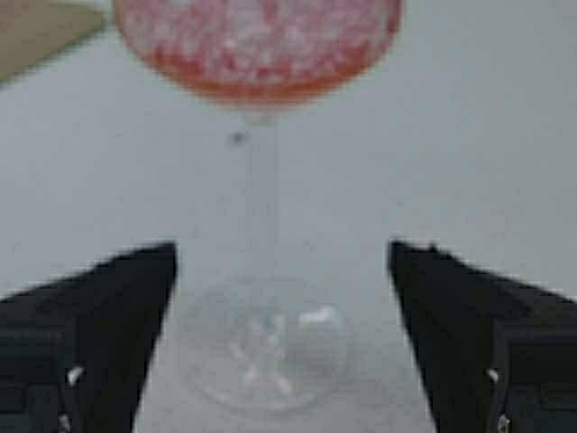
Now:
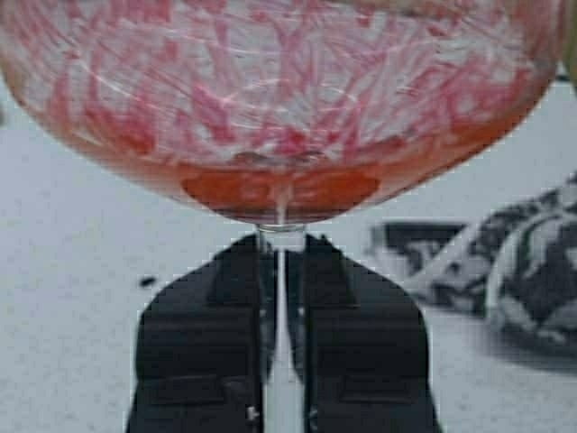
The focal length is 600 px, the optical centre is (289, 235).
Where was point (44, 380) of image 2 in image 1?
[182, 185]
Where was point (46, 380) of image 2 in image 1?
[183, 185]
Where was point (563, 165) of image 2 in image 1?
out of view
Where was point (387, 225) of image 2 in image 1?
hidden
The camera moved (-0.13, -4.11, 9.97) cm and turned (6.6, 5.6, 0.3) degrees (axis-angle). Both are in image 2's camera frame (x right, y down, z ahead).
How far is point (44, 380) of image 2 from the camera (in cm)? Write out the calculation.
Match in image 1: (182, 185)
Lens distortion: small
With the camera's turn undone = (182, 185) rotated by (-6.6, -5.6, -0.3) degrees = (120, 255)
Disparity in y = 255 - 380 = -125 px
Pixels from centre = 255 - 235 = 20 px
Depth = (focal length * move down - pixels from centre * move ahead) / disparity = (600 * (-4.11) - 20 * 9.97) / (-125) = (-2466 - 199.4) / (-125) = -2665.4 / (-125) = 21.3 cm
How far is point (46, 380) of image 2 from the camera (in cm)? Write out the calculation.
Match in image 1: (183, 185)
Lens distortion: small
With the camera's turn undone = (183, 185) rotated by (-6.6, -5.6, -0.3) degrees = (122, 255)
Disparity in y = 255 - 380 = -125 px
Pixels from centre = 255 - 235 = 20 px
Depth = (focal length * move down - pixels from centre * move ahead) / disparity = (600 * (-4.11) - 20 * 9.97) / (-125) = (-2466 - 199.4) / (-125) = -2665.4 / (-125) = 21.3 cm
